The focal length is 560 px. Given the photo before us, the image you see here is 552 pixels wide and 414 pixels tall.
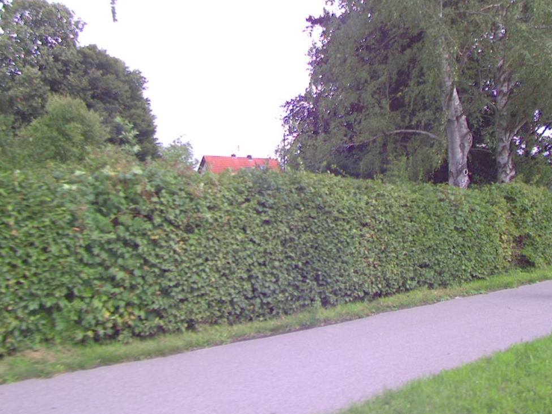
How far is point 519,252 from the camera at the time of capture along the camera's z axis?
48.6 ft

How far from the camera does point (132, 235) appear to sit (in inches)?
292

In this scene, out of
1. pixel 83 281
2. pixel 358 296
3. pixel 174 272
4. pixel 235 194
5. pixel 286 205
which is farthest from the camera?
pixel 358 296

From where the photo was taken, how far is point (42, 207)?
6.77 meters

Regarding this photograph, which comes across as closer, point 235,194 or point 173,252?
point 173,252

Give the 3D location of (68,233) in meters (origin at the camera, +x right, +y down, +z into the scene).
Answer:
(-2.56, 0.31, 6.89)

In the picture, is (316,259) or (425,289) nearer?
(316,259)

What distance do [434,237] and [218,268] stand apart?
5634mm

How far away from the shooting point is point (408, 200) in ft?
38.1

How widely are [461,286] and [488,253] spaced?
1.61m

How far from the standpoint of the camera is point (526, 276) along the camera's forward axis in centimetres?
1384

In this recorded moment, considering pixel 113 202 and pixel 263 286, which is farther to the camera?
pixel 263 286

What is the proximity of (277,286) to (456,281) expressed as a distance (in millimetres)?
5371

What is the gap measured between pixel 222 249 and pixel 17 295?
2806 millimetres

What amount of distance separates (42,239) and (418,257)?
7527mm

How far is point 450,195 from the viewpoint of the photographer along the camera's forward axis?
1285 cm

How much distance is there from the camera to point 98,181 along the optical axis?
7824mm

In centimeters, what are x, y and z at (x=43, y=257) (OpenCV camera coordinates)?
(-276, 58, 664)

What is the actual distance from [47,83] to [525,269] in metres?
45.3

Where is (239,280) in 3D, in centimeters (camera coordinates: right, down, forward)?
(-54, 105, 841)

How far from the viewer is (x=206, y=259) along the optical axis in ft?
26.7

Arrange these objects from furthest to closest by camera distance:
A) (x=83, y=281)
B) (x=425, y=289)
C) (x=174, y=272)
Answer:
1. (x=425, y=289)
2. (x=174, y=272)
3. (x=83, y=281)

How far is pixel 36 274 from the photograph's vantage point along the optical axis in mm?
6576
